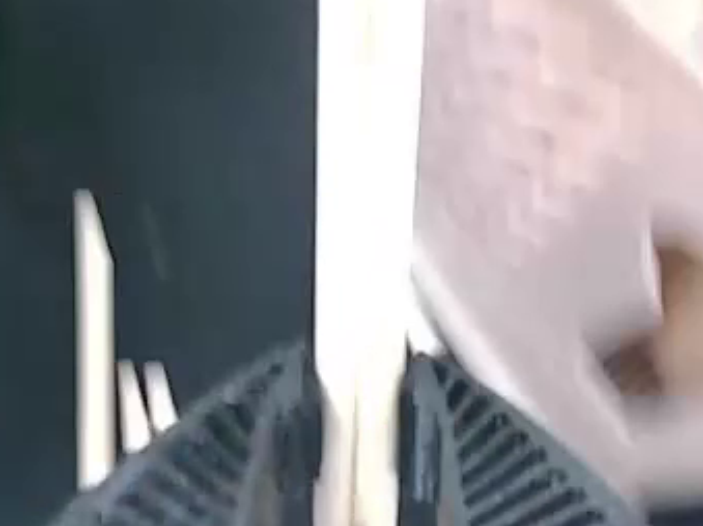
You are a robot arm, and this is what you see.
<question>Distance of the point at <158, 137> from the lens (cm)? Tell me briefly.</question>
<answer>The camera sees the point at <158, 137> at a depth of 27.5 cm.</answer>
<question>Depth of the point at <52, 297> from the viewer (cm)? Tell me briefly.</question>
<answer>The depth of the point at <52, 297> is 26.2 cm.</answer>
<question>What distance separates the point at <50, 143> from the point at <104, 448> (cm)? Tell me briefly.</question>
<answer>From the point at <50, 143> to the point at <104, 448> it is 8.6 cm.</answer>
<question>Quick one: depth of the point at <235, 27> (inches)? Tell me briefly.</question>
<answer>The range from the camera to the point at <235, 27> is 11.3 in.</answer>
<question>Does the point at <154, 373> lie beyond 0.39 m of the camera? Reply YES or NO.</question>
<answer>NO</answer>
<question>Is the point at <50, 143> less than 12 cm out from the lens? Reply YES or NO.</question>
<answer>NO</answer>
